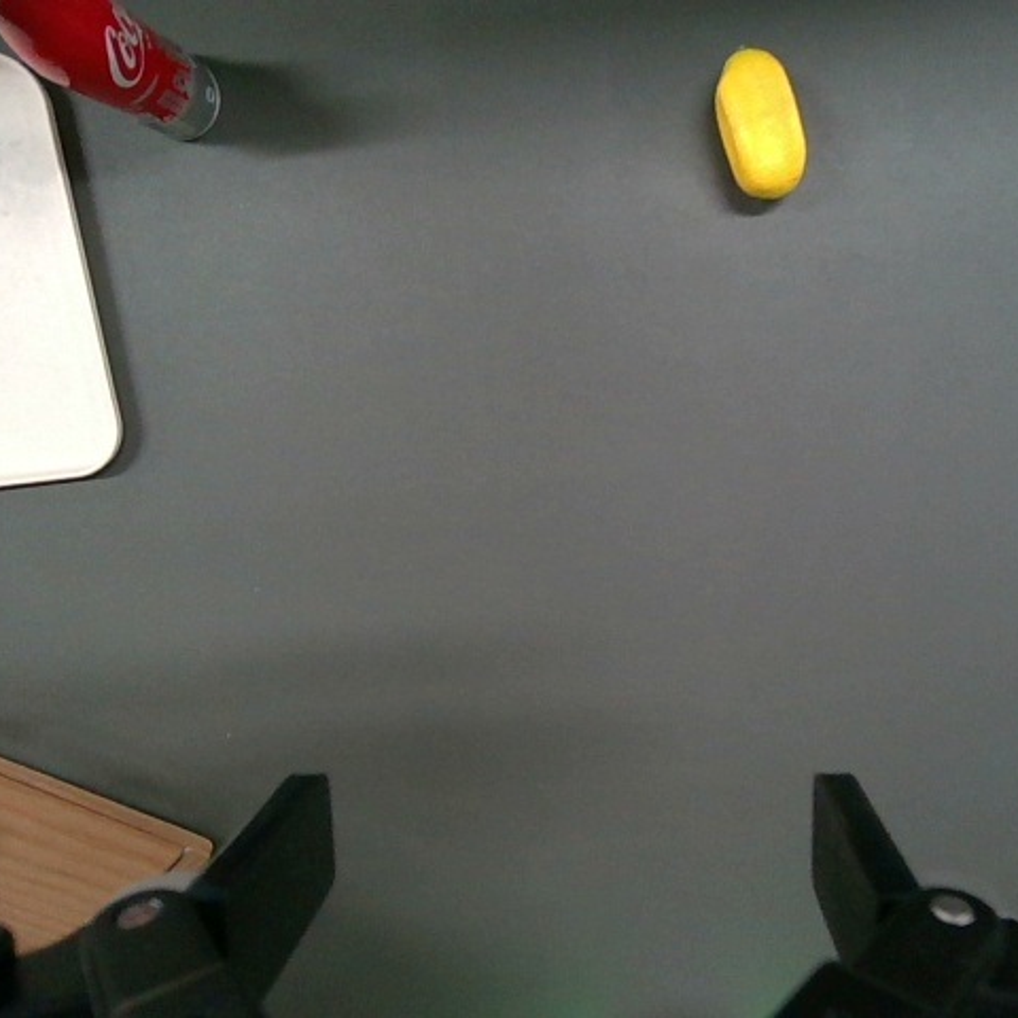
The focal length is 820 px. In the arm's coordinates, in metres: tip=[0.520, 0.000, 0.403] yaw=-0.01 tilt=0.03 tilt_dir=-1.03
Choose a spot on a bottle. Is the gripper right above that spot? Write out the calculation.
Bottle: at (83, 43)
Spot straight below the gripper: (591, 493)
Error right in the image ≈ -0.241 m
Error up in the image ≈ 0.246 m
Image right, in the arm's axes = (cos(yaw), sin(yaw)) = (cos(-0.01), sin(-0.01)) = (1.000, -0.010)
Image up, in the arm's axes = (-sin(yaw), cos(yaw)) = (0.010, 1.000)
Move = error right · image right + error up · image up = -0.241 · (1.000, -0.010) + 0.246 · (0.010, 1.000) = (-0.239, 0.248) m
Target = tip + move = (0.520, 0.000) + (-0.239, 0.248) = (0.281, 0.248) m
Distance to move = √((-0.239)² + 0.248²) = 0.344 m
Lined up (within 0.02 m)? 0.344 ≥ 0.02, so no
